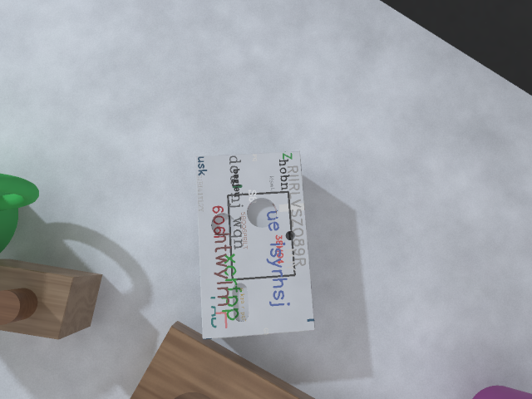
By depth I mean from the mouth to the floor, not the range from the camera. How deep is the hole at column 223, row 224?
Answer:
0.004 m
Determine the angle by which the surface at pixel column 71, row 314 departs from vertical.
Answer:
0 deg
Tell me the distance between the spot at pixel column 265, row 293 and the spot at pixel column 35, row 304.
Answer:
0.133 m
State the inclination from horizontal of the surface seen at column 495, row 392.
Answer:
83 deg
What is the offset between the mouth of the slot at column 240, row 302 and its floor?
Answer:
0.003 m
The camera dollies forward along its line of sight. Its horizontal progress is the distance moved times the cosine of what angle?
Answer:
80 deg
